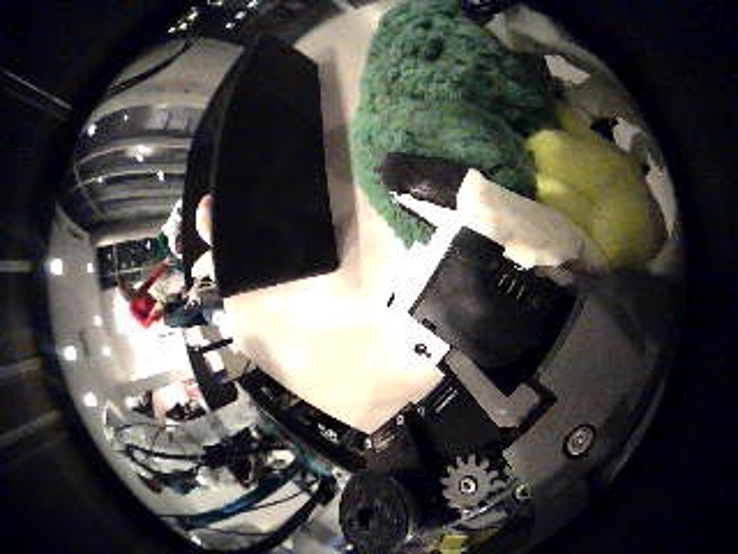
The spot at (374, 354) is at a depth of 20.5 cm.
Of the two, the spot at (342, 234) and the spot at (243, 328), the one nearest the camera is the spot at (342, 234).
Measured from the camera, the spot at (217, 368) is 477.4 cm away.
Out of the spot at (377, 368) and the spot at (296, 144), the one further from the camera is the spot at (377, 368).
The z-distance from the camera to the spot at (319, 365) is 26.7 cm.
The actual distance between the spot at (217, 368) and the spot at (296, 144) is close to 813.9 cm.
